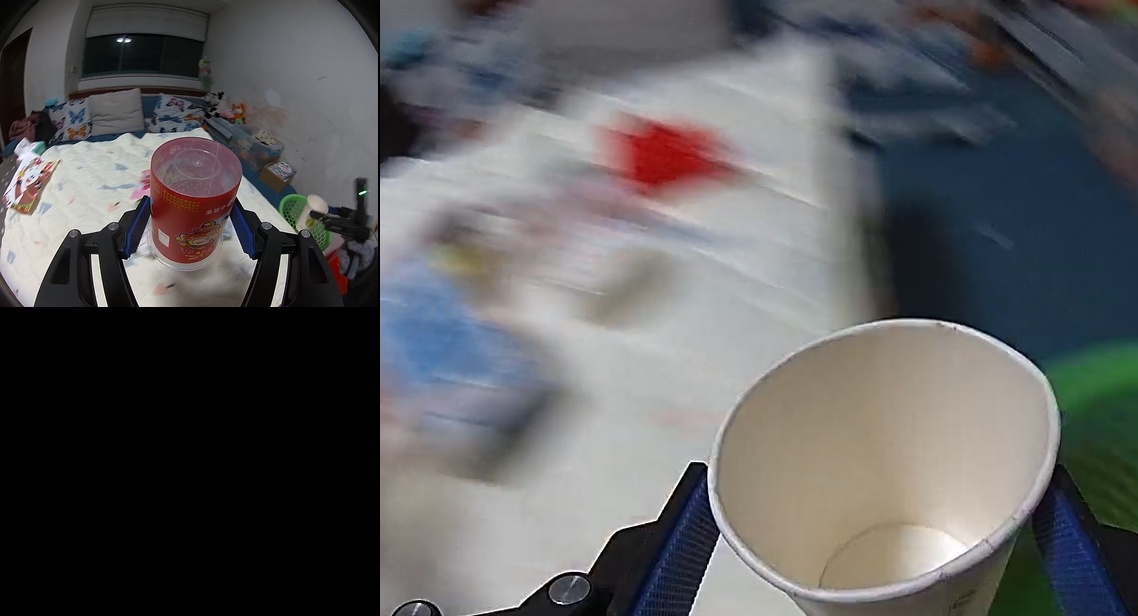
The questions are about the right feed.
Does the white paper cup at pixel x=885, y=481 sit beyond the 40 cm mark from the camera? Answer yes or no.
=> no
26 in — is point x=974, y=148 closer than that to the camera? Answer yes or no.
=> no
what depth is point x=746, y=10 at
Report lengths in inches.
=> 58.9 in
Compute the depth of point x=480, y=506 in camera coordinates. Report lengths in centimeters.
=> 24.4 cm
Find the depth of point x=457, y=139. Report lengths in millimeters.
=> 1566 mm
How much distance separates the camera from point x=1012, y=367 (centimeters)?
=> 11.2 cm
